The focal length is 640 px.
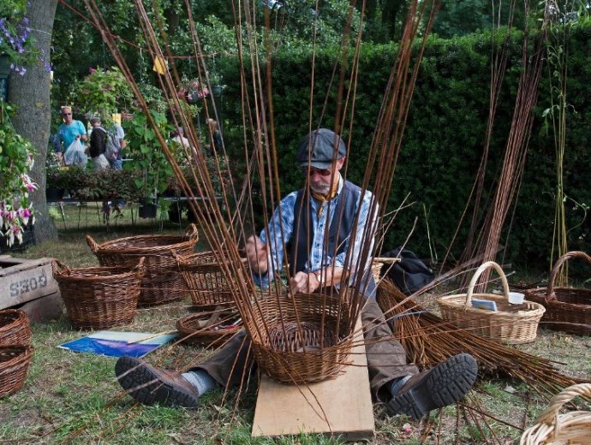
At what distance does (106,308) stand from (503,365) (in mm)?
1984

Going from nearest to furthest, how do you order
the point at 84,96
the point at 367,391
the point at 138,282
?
1. the point at 367,391
2. the point at 138,282
3. the point at 84,96

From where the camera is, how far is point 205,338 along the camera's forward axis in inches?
116

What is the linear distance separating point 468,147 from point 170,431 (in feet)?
10.3

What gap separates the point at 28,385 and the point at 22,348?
0.56 feet

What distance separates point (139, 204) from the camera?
6910mm

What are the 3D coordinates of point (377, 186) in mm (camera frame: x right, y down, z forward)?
(226, -98, 1778)

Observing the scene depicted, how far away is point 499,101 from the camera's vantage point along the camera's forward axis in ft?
14.3

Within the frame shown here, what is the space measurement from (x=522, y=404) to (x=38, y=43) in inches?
209

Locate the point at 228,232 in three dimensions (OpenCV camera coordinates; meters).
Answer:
(-0.19, 0.03, 1.80)

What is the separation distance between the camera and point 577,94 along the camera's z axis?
13.6 ft

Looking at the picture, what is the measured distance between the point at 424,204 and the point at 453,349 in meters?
2.38

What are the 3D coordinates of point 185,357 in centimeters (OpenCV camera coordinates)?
(-49, 60, 288)

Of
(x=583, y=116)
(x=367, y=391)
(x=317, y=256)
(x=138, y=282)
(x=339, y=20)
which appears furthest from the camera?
(x=339, y=20)

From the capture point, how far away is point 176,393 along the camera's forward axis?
2.18 m

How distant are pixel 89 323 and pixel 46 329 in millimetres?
228

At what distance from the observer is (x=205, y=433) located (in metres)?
2.06

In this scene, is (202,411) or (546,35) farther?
(546,35)

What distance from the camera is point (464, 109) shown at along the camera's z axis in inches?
177

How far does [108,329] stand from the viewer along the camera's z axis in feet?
11.0

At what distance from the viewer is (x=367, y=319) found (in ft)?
8.06

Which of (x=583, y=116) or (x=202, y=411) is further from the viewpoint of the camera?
(x=583, y=116)
